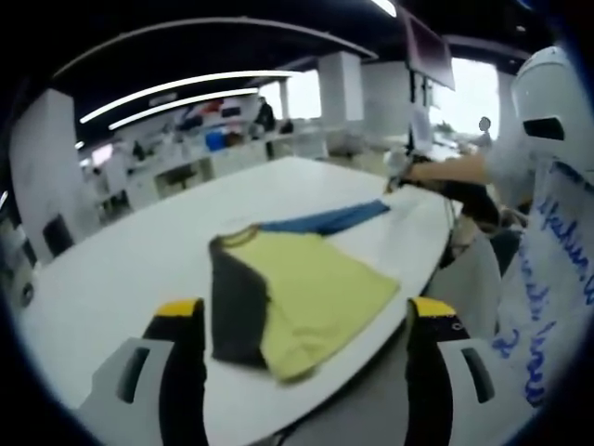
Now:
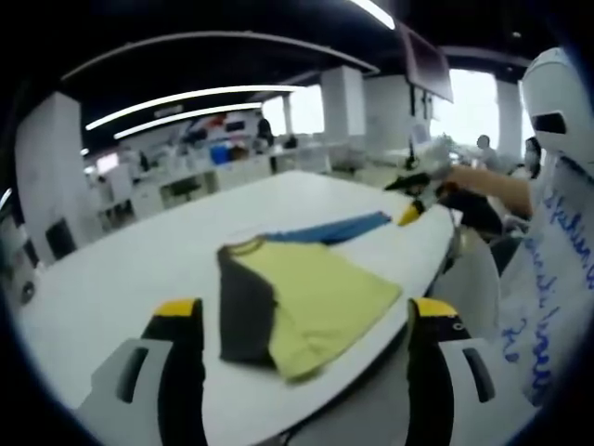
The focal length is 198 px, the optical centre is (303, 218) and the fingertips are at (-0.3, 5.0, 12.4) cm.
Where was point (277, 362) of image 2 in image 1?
[269, 362]
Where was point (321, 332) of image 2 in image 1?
[316, 329]
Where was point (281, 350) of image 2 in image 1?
[273, 349]
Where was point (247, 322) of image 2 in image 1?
[239, 319]
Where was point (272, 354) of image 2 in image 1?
[264, 353]
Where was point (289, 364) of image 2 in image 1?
[280, 364]
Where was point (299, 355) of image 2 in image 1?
[292, 354]
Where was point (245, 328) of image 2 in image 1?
[237, 325]
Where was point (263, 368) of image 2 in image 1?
[256, 368]
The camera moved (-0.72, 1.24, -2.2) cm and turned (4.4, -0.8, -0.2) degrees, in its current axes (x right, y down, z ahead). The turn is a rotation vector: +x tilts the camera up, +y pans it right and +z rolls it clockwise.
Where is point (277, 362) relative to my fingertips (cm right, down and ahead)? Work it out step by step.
Same point in image 1: (269, 362)
Lens distortion: too large to triangulate
Estimated depth ≈ 23.7 cm
Right of the camera ≈ -3.8 cm
Down from the camera ≈ 21.7 cm
From the fingertips = (right, down, depth) - fingertips = (-3.8, 21.7, 23.7) - (-0.3, 5.0, 12.4) = (-3.5, 16.7, 11.3) cm
Between the fingers? no
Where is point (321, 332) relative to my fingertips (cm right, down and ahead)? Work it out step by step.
Same point in image 1: (316, 329)
Lens distortion: noticeable, but triangulation still works here
Corrected for the turn = (316, 329) rotated by (-4.4, 0.8, 0.2) degrees = (319, 350)
Disparity in y = 350 - 332 = 18 px
Pixels from centre = 350 - 218 = 132 px
Depth = (focal length × move down - pixels from centre × move ahead) / disparity = (198 × 1.24 - 132 × (-2.2)) / 18 = (245.52 - (-290.4)) / 18 = 535.92 / 18 = 29.8 cm
Right of the camera ≈ 3.1 cm
Down from the camera ≈ 19.6 cm
From the fingertips = (right, down, depth) - fingertips = (3.1, 19.6, 29.8) - (-0.3, 5.0, 12.4) = (3.4, 14.6, 17.4) cm
Between the fingers? no
